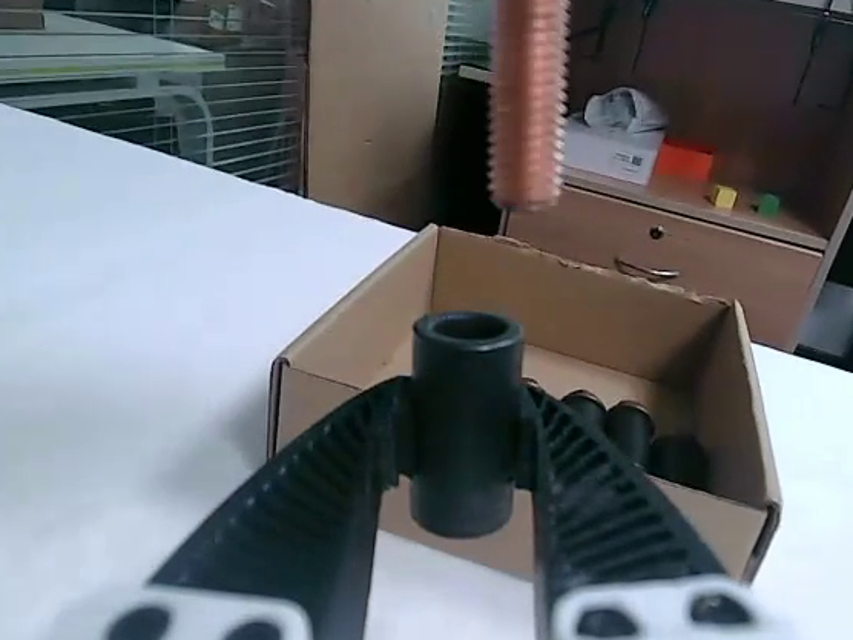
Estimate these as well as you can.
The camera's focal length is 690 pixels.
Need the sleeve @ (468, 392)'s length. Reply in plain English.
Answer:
Measured along its longest side, the sleeve @ (468, 392) is about 4.2 cm.
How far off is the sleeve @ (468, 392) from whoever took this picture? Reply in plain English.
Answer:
The sleeve @ (468, 392) lies at roughly 11.9 cm from the camera.
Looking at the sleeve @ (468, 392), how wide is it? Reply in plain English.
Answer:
Edge to edge, the sleeve @ (468, 392) spans 1.9 cm.
